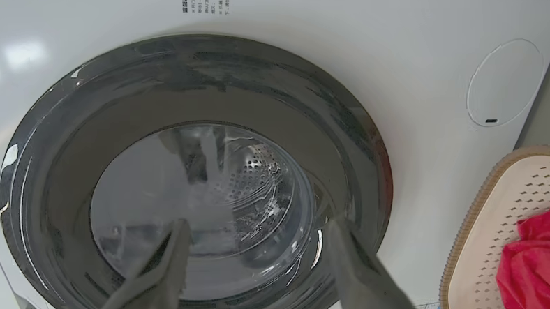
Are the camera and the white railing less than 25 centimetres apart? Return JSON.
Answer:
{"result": null}
How far away from the viewer does the basket sit in cm? Round it. Return JSON.
Answer:
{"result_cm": 41}
